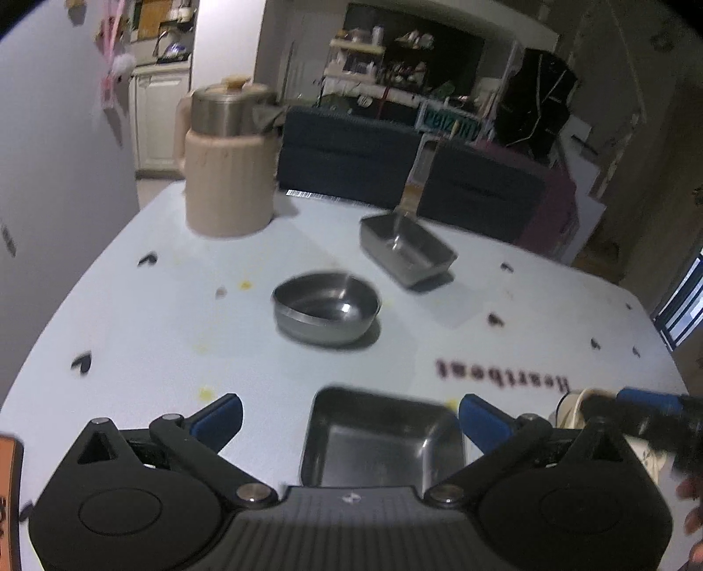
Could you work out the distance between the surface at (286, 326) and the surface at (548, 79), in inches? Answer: Approx. 80.5 in
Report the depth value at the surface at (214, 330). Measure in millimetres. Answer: Approx. 341 mm
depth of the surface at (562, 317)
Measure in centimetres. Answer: Approx. 50.0 cm
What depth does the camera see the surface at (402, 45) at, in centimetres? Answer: Approx. 140.2 cm
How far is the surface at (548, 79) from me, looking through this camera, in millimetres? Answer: Approx. 1228 mm
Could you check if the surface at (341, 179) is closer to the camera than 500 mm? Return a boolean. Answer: False
